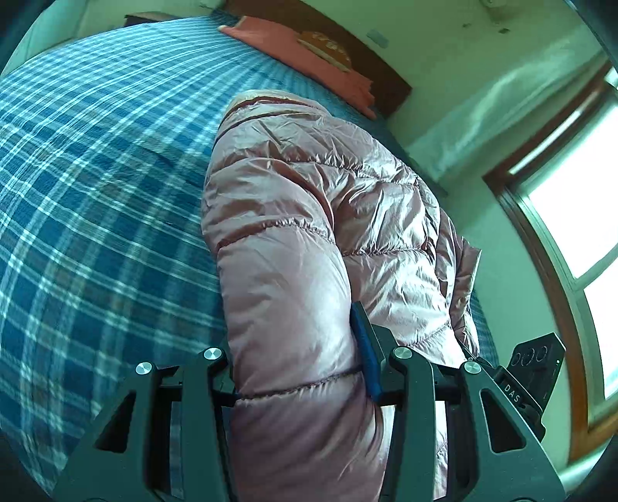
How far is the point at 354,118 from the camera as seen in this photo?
1.017 m

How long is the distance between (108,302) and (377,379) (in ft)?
0.601

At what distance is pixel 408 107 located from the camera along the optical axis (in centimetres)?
152.0

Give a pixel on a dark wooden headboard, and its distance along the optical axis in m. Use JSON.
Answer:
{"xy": [367, 66], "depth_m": 1.295}

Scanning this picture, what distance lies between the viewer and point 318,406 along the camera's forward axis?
3.05 inches

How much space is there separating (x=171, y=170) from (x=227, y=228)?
183mm

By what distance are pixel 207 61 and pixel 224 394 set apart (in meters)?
0.718

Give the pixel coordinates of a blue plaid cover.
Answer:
(97, 192)

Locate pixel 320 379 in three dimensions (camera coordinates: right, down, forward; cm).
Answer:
(0.4, 5.0, 8.3)

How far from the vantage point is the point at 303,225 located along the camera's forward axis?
11.7cm

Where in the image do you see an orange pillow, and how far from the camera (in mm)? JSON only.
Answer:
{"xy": [309, 50], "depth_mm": 976}

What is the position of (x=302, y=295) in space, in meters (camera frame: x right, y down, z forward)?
(-0.003, 0.018, 0.097)

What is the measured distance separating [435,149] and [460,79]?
1.026 metres

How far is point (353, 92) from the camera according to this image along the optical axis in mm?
1144

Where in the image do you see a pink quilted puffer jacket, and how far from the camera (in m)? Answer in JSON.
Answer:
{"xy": [309, 216], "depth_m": 0.122}

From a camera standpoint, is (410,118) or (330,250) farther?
(410,118)

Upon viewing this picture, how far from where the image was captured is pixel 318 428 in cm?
7.3

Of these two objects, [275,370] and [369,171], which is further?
[369,171]

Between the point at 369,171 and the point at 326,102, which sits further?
the point at 326,102

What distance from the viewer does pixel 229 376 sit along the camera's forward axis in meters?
0.077

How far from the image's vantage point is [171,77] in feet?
1.031
